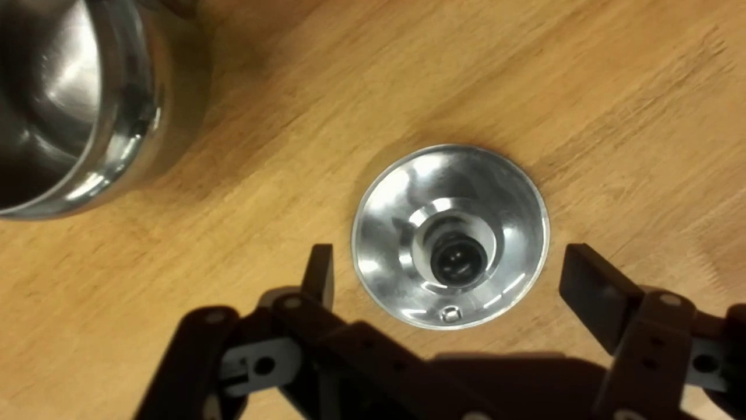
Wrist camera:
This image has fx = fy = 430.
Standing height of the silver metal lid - 1.2 inches
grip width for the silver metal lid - 3.7 inches
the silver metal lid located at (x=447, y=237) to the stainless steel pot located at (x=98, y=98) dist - 5.5 inches
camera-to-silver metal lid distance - 7.5 inches
